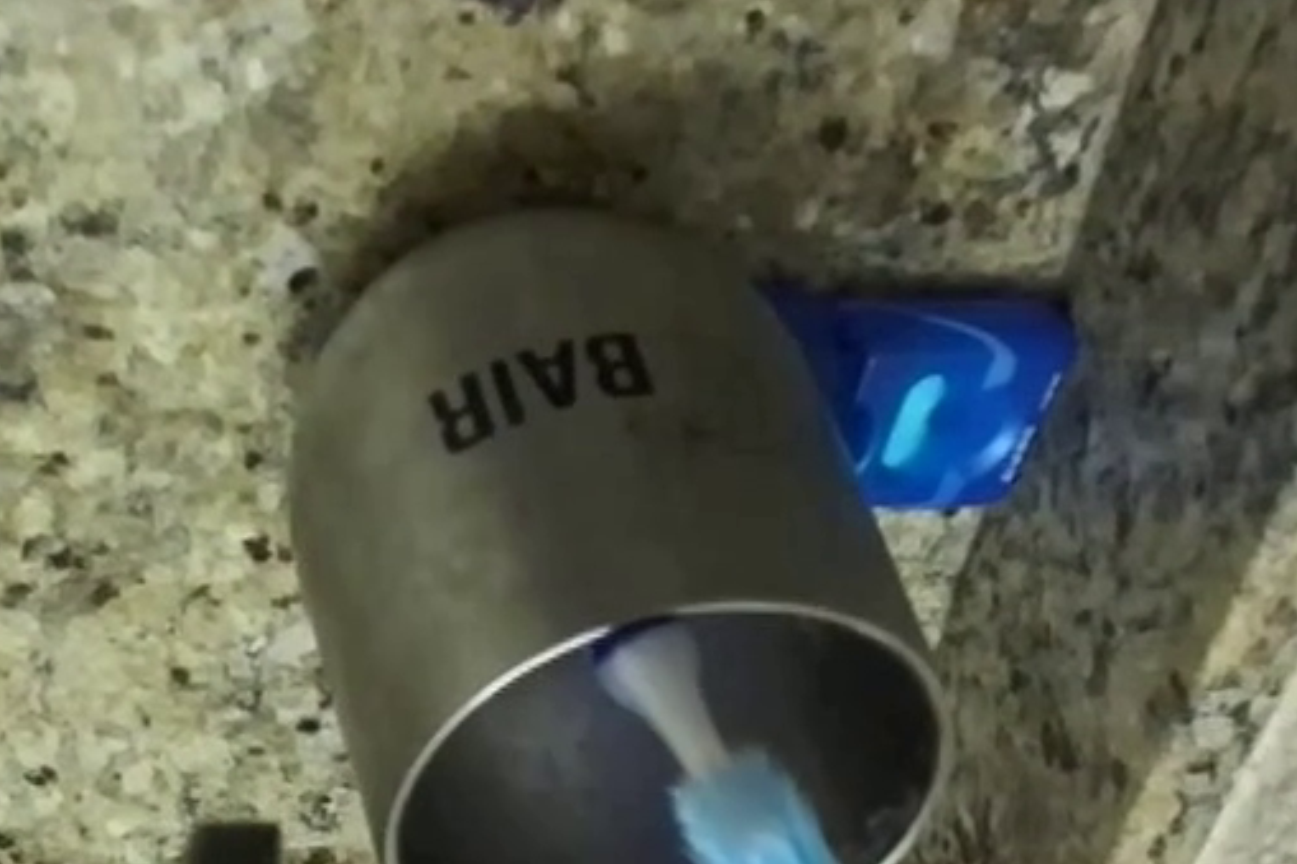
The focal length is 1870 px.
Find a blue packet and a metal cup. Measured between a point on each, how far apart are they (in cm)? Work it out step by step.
Blue packet: at (949, 401), depth ≈ 32.2 cm
Metal cup: at (579, 429), depth ≈ 24.4 cm
Difference in the image plane ≈ 7.1 cm
Depth difference = 32.2 - 24.4 = 7.8 cm
Distance = √(difference in the image plane² + depth difference²) = √(7.1² + 7.8²) = 10.5 cm
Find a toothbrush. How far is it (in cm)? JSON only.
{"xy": [750, 849], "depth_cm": 15.8}
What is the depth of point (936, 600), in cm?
38.0
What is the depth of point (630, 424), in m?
0.244
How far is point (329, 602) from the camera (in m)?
0.274
